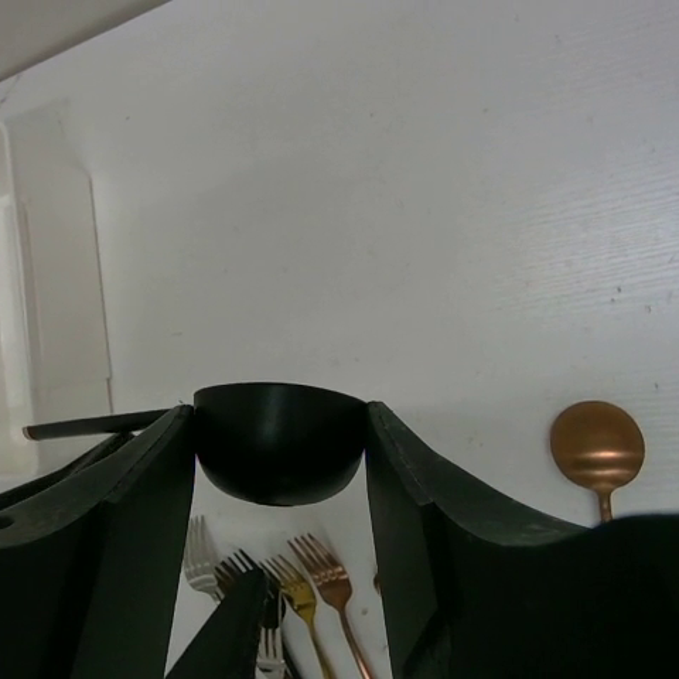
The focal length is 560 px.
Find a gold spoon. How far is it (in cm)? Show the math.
Location: (596, 437)
Opposite edges: (569, 479), (637, 425)
Size in pixels = √((637 - 569)² + (479 - 425)²) = 87 px
Physical size ≈ 4.8 cm
Depth = focal length · physical size / size in pixels = 560 · 4.8 / 87 = 30.9 cm
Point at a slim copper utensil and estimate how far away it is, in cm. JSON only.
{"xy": [324, 569], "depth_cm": 39.8}
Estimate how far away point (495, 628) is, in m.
0.06
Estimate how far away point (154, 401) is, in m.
0.46
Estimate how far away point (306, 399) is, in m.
0.14
